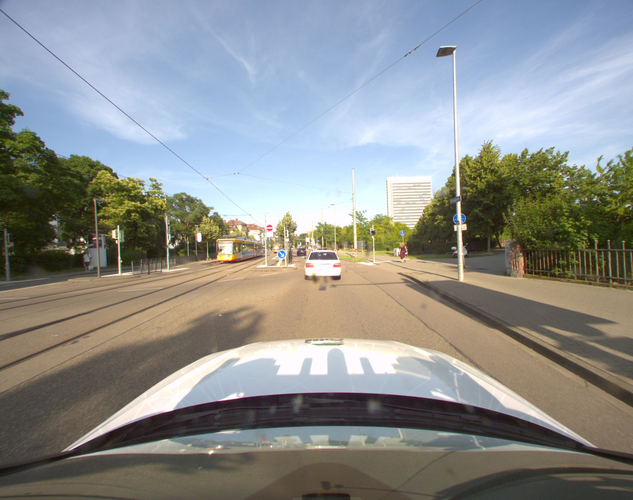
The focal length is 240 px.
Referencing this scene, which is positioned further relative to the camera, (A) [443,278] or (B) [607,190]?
(B) [607,190]

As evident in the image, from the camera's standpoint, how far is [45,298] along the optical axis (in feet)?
27.4

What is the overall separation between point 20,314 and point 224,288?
5.08 m

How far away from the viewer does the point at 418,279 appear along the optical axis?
9.83 metres

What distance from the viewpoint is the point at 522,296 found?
5848 mm

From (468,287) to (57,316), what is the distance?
11.2 m

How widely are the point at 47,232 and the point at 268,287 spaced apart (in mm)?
26580

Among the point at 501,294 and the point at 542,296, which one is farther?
the point at 501,294

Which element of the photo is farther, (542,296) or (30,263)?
(30,263)

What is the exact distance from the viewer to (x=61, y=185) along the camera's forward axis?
17221 mm

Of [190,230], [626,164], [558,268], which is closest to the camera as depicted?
[558,268]

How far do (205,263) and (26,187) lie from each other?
44.7 feet

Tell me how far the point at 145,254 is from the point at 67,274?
41.4ft

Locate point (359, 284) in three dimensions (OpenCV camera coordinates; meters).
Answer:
(1.58, 1.45, 9.81)

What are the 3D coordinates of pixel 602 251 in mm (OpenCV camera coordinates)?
(8494, 97, 7150)

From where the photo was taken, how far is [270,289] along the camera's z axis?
29.1 ft

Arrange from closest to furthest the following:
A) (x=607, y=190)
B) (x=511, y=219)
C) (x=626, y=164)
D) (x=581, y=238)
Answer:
(x=581, y=238)
(x=511, y=219)
(x=626, y=164)
(x=607, y=190)

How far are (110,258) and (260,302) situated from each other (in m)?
32.5

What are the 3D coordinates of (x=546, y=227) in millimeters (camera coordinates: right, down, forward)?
(7590, -701, 7974)

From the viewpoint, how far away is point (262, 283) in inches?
406

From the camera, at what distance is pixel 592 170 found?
2919 cm

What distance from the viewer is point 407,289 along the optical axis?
328 inches

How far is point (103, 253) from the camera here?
996 inches
